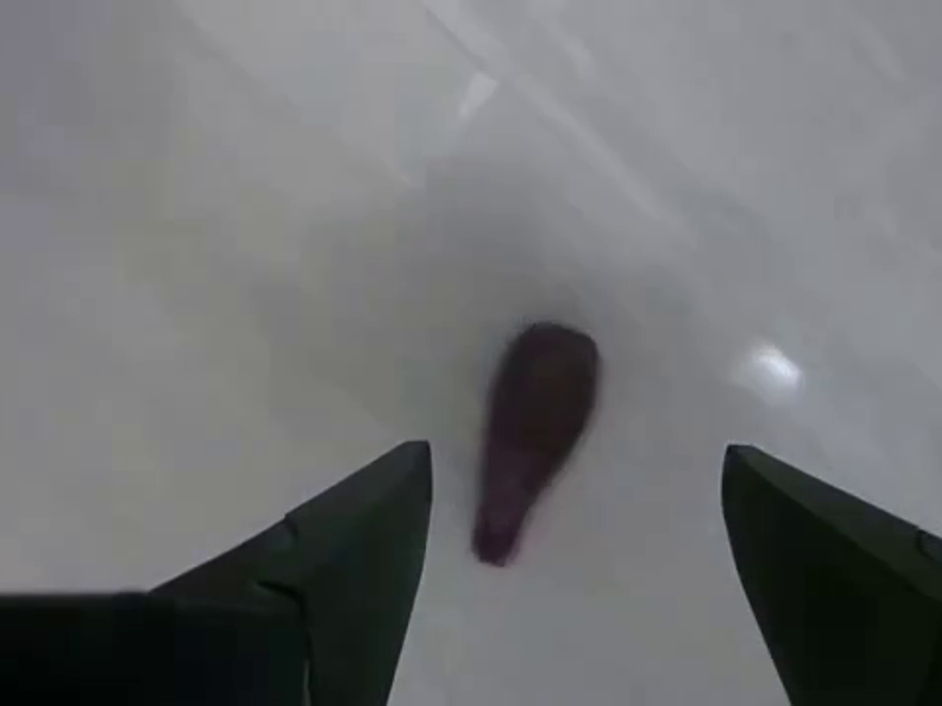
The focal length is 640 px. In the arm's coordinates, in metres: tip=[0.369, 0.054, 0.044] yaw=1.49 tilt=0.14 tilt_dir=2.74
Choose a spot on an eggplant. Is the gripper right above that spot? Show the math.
Eggplant: at (534, 436)
Going straight down, the gripper lands at: (565, 412)
Gap right in the image ≈ -0.007 m
Gap up in the image ≈ -0.006 m
Image right, in the arm's axes = (cos(yaw), sin(yaw)) = (cos(1.49), sin(1.49)) = (0.081, 0.997)
Image up, in the arm's axes = (-sin(yaw), cos(yaw)) = (-0.997, 0.081)
Move = gap right * image right + gap up * image up = -0.007 * (0.081, 0.997) + (-0.006) * (-0.997, 0.081) = (0.005, -0.007) m
Target = tip + move = (0.369, 0.054) + (0.005, -0.007) = (0.374, 0.047) m
Length of the move = sqrt(0.005^2 + (-0.007)^2) = 0.009 m
Lined up (within 0.02 m)? 0.009 < 0.02, so yes
